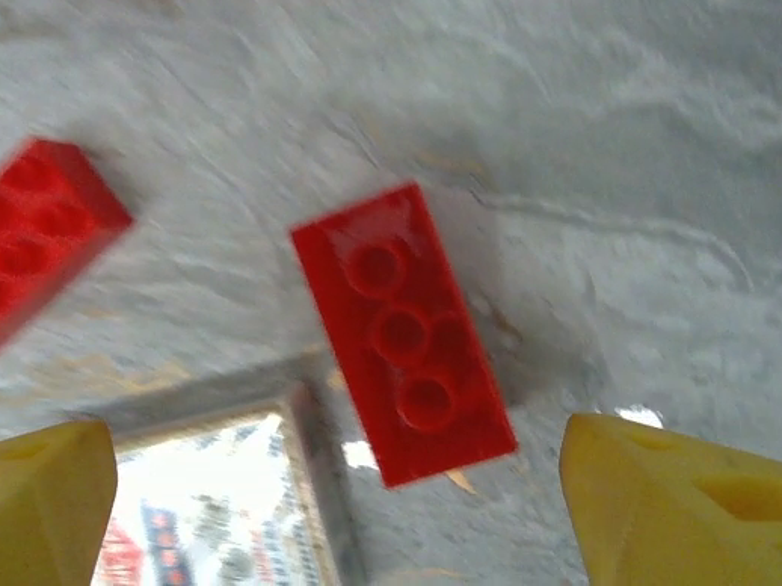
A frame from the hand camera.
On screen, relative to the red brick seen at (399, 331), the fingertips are lower.
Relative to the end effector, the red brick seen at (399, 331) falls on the right.
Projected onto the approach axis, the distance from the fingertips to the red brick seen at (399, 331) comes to 0.04 m.
